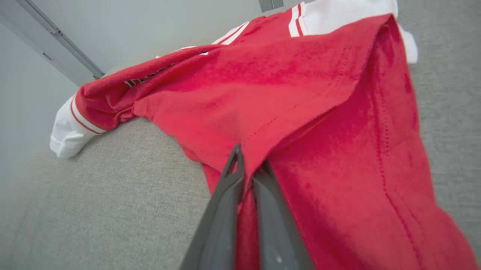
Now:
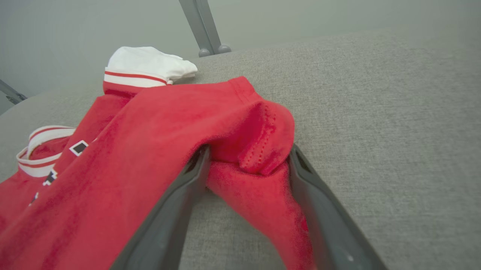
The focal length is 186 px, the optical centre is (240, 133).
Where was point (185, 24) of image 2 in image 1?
out of view
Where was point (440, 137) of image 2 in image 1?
out of view
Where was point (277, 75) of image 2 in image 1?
out of view
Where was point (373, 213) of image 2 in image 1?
out of view
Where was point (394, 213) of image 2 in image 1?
out of view
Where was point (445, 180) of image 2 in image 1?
out of view
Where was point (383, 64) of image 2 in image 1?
out of view
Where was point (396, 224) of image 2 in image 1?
out of view
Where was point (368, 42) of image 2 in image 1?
out of view
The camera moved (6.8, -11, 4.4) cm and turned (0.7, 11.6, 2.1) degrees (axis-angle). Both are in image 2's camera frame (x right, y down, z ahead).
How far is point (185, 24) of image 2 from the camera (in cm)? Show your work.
Same point in image 1: out of view, so can't triangulate
Depth by eye: about 52.7 cm
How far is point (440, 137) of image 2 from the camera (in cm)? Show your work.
Same point in image 1: out of view, so can't triangulate
Depth by eye: about 12.0 cm
